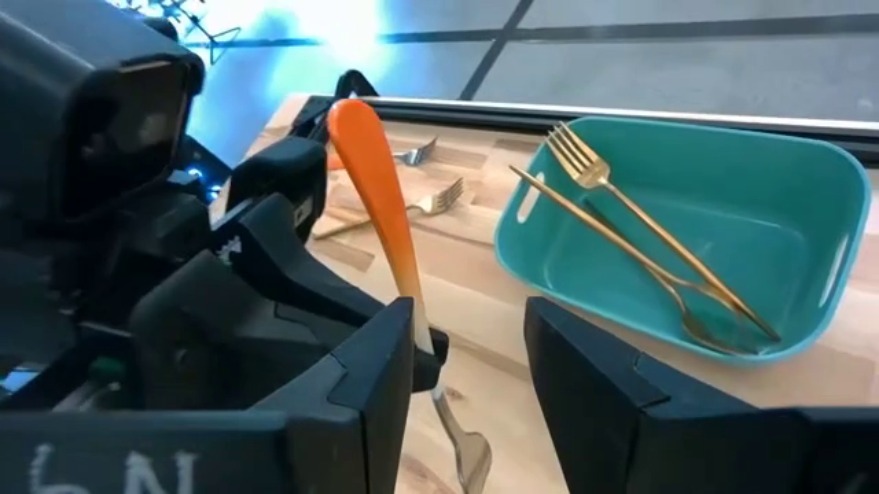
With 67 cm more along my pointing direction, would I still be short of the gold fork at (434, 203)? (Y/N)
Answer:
N.
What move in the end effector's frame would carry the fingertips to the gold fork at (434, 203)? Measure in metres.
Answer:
0.014 m to the left, 0.076 m down and 0.389 m forward.
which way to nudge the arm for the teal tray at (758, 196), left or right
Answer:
Right.
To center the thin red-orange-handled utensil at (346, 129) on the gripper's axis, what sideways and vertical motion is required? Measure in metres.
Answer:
0.032 m to the left and 0.044 m up.
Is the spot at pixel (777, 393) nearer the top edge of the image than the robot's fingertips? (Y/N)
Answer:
N.
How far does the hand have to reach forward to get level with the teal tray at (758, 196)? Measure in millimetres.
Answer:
216 mm.
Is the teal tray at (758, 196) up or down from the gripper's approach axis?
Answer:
Down.
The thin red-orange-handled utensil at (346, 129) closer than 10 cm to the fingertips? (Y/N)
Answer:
Y.
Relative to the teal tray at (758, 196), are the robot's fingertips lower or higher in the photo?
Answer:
Lower.
